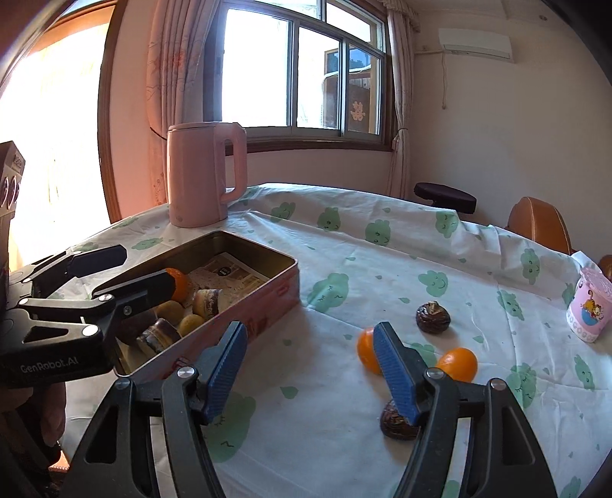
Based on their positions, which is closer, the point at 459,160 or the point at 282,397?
the point at 282,397

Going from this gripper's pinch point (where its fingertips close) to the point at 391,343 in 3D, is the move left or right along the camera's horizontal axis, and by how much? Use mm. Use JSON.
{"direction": "right", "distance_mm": 36}

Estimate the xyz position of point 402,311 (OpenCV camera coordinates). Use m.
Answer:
(0.103, 0.051, 0.238)

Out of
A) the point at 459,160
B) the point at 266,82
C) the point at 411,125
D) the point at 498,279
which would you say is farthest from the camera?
the point at 411,125

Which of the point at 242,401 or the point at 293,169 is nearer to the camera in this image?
the point at 242,401

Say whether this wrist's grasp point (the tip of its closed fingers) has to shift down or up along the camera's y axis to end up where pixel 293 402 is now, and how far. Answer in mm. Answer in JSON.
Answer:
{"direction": "down", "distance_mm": 65}

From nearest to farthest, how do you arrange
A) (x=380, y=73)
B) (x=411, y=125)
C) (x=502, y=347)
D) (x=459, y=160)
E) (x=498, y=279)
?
(x=502, y=347)
(x=498, y=279)
(x=380, y=73)
(x=459, y=160)
(x=411, y=125)

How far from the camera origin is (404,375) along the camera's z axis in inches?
2.97

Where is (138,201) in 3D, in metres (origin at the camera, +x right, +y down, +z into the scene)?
(-0.805, -0.297, 0.870)

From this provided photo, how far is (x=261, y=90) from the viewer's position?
112.6 cm

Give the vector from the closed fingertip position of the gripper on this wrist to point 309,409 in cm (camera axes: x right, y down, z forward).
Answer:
(-0.1, 6.8, 1.6)

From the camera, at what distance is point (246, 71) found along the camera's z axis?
998mm

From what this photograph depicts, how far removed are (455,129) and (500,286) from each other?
232.0 cm

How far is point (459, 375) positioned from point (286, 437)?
0.441 ft

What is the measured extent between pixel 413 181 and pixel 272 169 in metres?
1.66

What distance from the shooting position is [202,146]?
0.37 meters

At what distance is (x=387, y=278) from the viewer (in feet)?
0.95

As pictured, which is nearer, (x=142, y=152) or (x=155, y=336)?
(x=155, y=336)

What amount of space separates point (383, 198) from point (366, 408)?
0.36 metres

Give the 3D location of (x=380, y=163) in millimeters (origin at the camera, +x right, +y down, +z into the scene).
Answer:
(689, -960, 2026)

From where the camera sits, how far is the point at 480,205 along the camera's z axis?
1836mm

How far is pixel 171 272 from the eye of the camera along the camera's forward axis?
228mm

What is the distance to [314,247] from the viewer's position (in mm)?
355

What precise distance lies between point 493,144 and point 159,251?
101.85 inches

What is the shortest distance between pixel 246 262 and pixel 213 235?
62 millimetres

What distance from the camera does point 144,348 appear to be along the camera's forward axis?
15.0 centimetres

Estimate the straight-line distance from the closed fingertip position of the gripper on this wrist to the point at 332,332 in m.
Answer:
0.09
